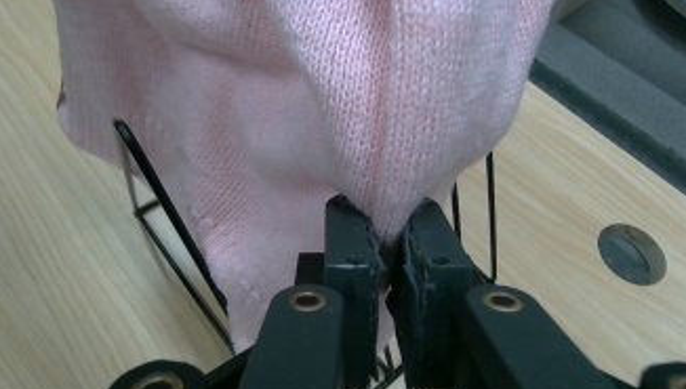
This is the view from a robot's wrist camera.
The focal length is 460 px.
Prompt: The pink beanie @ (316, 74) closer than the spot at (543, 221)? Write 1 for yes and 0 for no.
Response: 1

